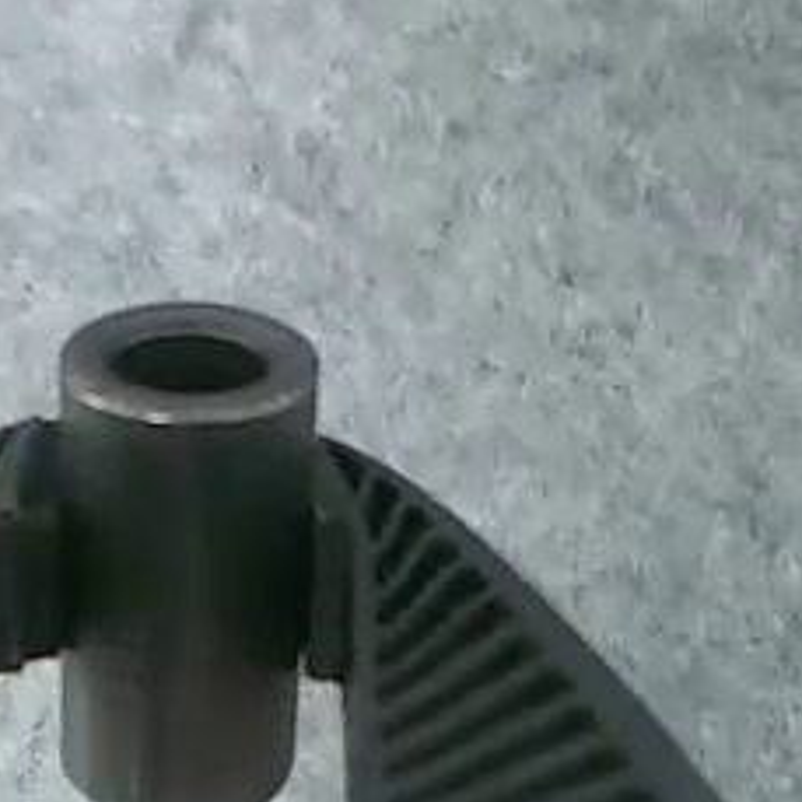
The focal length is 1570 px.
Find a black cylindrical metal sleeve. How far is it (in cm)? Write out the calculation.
Location: (190, 401)
Edges: (71, 565), (306, 565)
Size in the image = 306 - 71 = 235 px
Physical size ~ 1.9 cm
Depth = focal length * physical size / size in the image = 1570 * 1.9 / 235 = 12.7 cm
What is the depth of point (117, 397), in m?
0.120
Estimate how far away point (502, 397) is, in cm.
26.8
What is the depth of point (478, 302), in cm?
27.3
